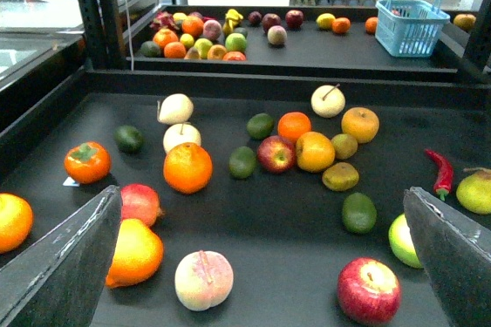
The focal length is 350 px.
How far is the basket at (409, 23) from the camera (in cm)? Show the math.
True size ~ 27.0 cm
Edge pixels: (377, 18), (449, 20)
Apparent size = sqrt((449 - 377)**2 + (20 - 18)**2) = 72 px
Distance from the camera = focal length * true size / apparent size = 350 * 27.0 / 72 = 131.2 cm
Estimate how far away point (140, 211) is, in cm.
58.2
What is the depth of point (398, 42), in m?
1.280
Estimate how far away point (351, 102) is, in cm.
99.1
